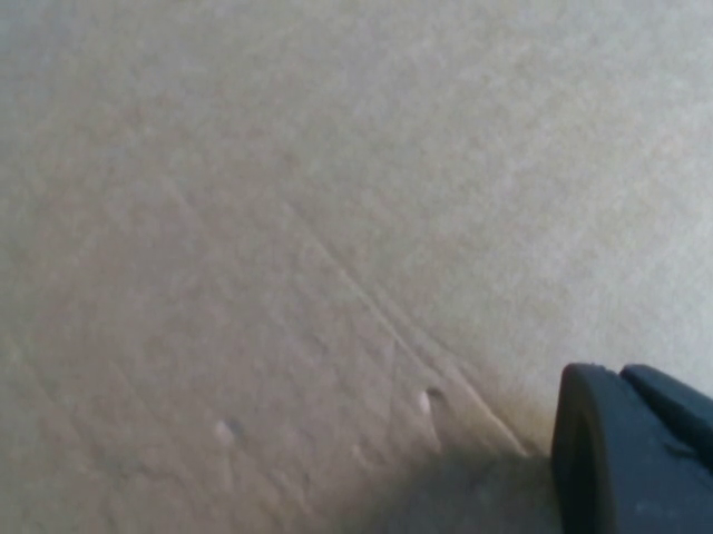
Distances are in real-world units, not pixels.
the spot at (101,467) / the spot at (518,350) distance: 7 cm.
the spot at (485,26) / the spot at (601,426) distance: 9 cm.
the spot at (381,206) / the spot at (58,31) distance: 7 cm.
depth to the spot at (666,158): 14 cm.
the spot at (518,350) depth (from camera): 11 cm.
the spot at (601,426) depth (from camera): 9 cm.
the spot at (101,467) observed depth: 9 cm.
